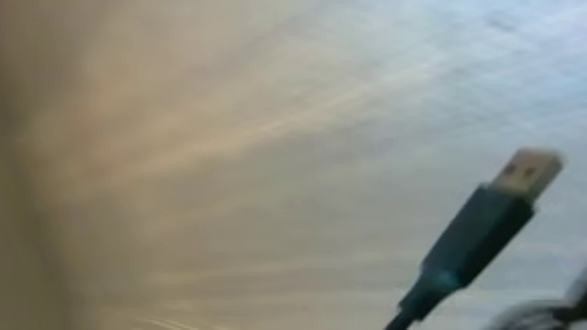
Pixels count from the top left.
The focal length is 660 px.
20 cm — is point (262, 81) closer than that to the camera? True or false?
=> false
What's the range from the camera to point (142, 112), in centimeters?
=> approx. 48.1 cm
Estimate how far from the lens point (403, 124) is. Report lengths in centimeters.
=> approx. 29.4 cm
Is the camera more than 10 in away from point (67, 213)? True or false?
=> true
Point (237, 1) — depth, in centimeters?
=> approx. 35.9 cm
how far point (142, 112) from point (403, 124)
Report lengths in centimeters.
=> approx. 24.4 cm
